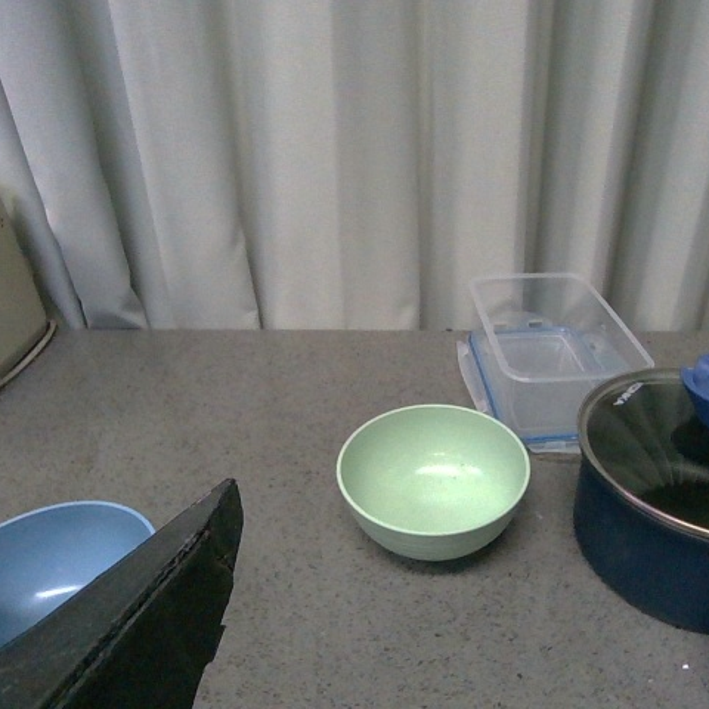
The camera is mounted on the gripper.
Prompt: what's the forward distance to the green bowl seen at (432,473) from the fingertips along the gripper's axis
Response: roughly 28.1 cm

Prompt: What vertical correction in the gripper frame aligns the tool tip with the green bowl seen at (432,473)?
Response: 23.8 cm down

